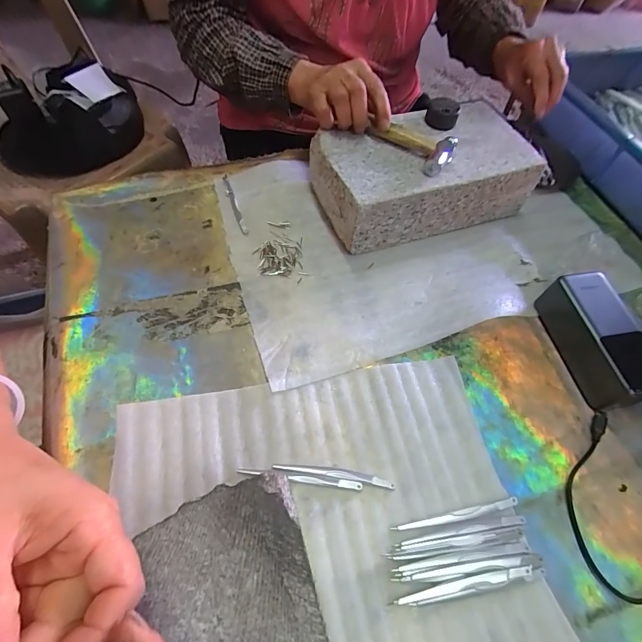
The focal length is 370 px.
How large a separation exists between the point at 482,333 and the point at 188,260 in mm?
337

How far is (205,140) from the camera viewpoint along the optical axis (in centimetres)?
143.5

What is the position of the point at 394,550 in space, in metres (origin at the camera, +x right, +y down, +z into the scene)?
(0.057, 0.177, 0.281)

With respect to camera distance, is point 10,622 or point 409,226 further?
point 409,226

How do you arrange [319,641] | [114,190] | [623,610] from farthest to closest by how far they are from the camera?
[114,190], [623,610], [319,641]

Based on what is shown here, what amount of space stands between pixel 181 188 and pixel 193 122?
1.217 m

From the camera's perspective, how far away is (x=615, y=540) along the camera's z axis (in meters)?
0.297

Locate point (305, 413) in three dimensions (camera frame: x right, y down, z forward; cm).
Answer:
(-1.4, 8.5, 33.5)

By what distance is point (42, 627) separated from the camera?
0.161 meters

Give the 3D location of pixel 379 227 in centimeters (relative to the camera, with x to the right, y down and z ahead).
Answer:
(6.5, -10.4, 40.9)

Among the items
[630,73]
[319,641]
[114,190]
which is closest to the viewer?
[319,641]

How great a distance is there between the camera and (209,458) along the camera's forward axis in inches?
12.20

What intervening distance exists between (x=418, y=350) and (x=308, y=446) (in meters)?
0.146

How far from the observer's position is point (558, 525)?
0.301 m

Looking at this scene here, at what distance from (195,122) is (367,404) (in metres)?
1.528

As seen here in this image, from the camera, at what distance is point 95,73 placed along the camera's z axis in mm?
730

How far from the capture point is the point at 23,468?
0.181 m

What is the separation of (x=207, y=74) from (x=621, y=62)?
0.690 metres

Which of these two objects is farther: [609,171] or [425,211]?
[609,171]

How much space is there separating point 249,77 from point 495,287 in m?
0.413

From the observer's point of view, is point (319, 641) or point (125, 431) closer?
point (319, 641)

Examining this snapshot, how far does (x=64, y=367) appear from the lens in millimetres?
340

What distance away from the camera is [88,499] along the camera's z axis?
18.2cm
